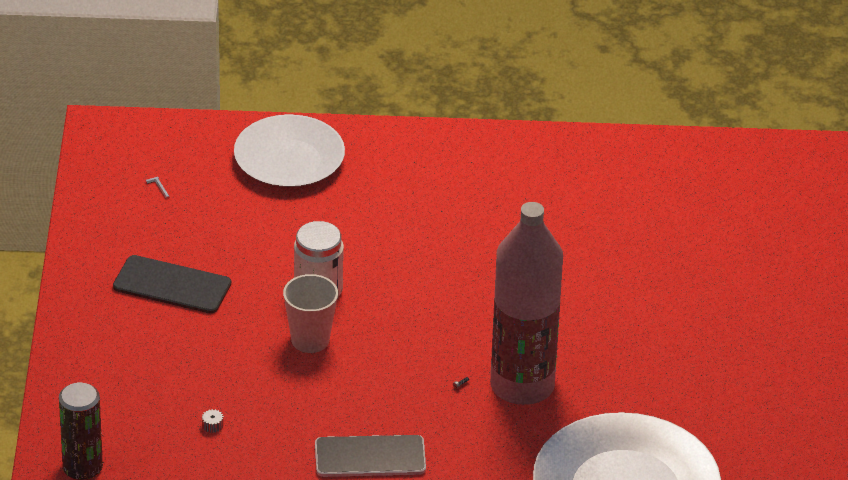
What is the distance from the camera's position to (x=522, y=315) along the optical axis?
495.7 cm

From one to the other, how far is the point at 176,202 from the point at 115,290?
0.205 metres

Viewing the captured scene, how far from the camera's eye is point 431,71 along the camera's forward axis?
697.2 cm

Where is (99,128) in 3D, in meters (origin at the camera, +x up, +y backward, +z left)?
(0.162, -5.477, 0.473)

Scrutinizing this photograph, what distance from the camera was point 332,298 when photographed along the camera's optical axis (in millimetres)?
5114

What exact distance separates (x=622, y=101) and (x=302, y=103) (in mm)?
589

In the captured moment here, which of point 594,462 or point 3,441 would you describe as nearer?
point 594,462

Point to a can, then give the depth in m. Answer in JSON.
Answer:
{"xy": [80, 431], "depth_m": 4.874}

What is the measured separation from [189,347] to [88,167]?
1.339ft

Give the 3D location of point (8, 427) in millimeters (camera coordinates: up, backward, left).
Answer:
(-311, -6242, 690)

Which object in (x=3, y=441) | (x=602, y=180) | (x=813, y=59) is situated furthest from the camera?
(x=813, y=59)

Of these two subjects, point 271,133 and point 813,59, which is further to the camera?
point 813,59

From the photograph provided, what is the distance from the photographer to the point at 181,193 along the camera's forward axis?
5373 mm

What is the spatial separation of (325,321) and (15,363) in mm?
1387

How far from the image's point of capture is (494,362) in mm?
5049

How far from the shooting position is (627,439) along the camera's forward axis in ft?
16.427

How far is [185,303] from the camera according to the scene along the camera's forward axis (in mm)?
5188

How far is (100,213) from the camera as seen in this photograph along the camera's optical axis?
17.508ft

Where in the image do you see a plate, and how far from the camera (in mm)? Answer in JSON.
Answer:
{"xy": [289, 150], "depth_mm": 5444}
